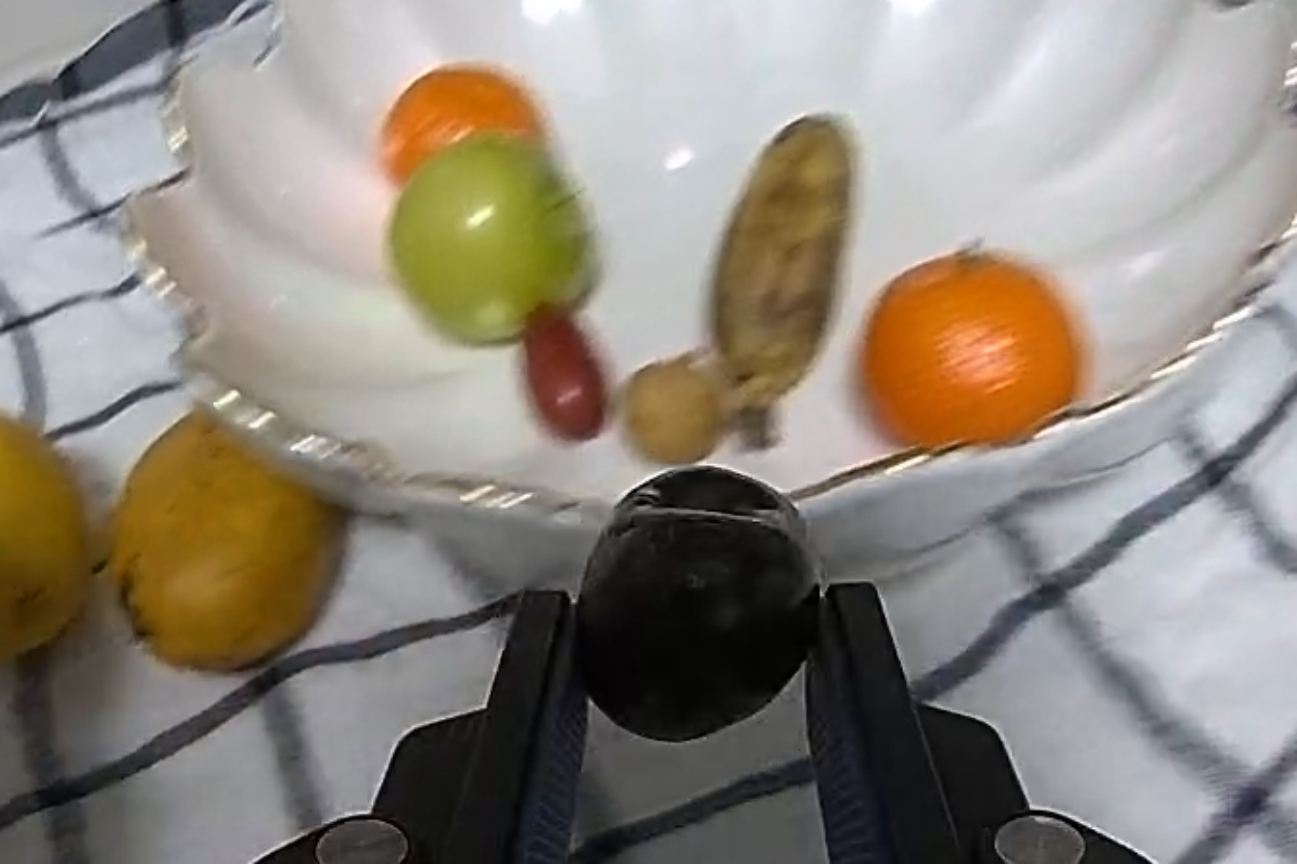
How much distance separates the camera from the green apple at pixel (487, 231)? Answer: Roughly 0.266 m
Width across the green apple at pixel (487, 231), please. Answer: Roughly 0.045 m
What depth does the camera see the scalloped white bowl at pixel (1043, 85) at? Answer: Roughly 0.338 m
